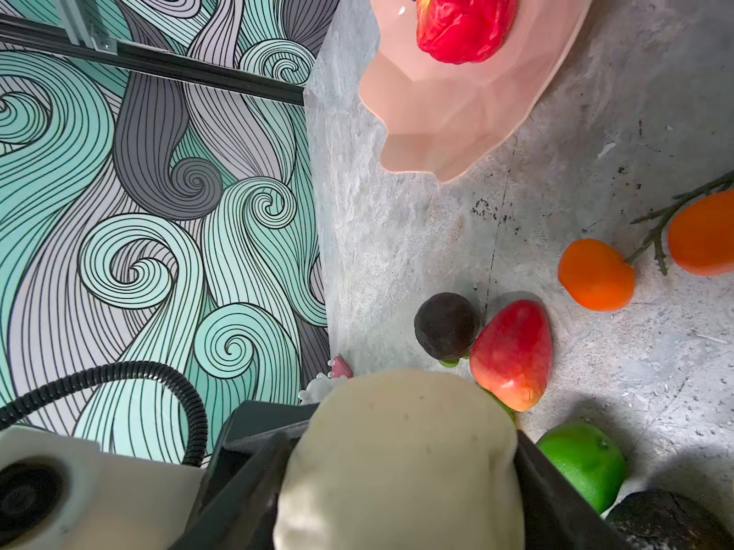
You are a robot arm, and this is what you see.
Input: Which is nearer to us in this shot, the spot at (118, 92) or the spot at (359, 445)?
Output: The spot at (359, 445)
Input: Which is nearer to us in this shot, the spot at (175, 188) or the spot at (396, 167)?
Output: The spot at (396, 167)
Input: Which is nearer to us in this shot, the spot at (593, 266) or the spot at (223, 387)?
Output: The spot at (593, 266)
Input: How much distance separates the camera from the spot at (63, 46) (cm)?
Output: 59.6 centimetres
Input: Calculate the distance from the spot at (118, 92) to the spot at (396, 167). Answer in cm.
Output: 65.0 centimetres
